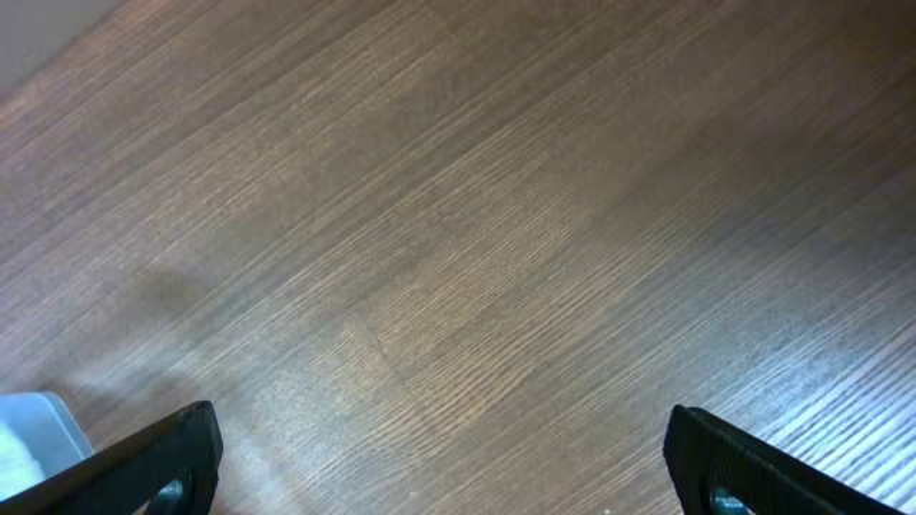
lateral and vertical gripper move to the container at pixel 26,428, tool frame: 26 cm left, 14 cm down.
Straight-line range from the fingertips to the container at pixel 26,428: 33 cm.
